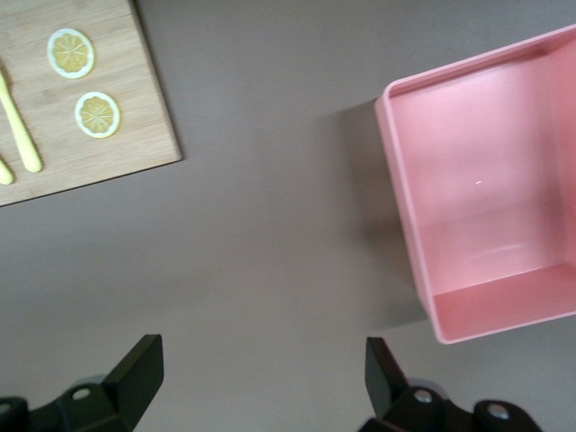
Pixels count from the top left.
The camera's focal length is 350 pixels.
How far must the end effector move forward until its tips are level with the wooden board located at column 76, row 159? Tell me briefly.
326 millimeters along the approach axis.
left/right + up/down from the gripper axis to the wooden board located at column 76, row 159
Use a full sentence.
Move the gripper 278 millimeters to the left and 102 millimeters up.
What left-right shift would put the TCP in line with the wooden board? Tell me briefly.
Around 278 millimeters to the left.
